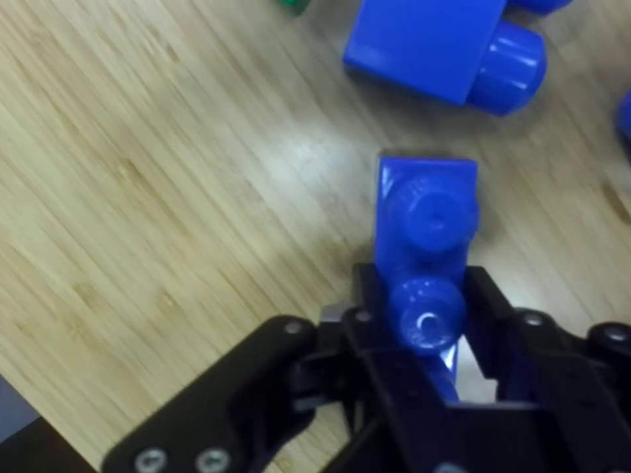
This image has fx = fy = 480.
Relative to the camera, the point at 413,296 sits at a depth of 14.2 cm.
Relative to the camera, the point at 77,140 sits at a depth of 17.7 cm.
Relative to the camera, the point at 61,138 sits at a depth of 17.8 cm.
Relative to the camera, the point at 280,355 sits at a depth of 10.8 cm.
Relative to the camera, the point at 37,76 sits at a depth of 17.4 cm.
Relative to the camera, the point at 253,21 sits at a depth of 16.4 cm.
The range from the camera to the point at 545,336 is 11.6 cm.
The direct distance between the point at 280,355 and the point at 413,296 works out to 5.1 cm.
